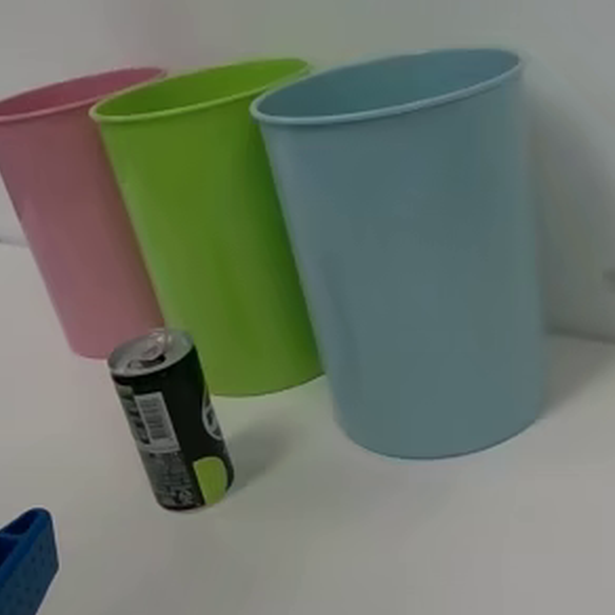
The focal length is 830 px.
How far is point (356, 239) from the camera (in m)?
0.46
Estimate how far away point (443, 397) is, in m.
0.50
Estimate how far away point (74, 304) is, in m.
0.72
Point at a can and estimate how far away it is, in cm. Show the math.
Pixel: (173, 422)
Opposite edges: (143, 335), (205, 505)
Apparent size = sqrt((205 - 143)^2 + (505 - 335)^2) = 181 px
True size ≈ 11.2 cm
Distance from the camera = focal length * true size / apparent size = 830 * 11.2 / 181 = 51.4 cm
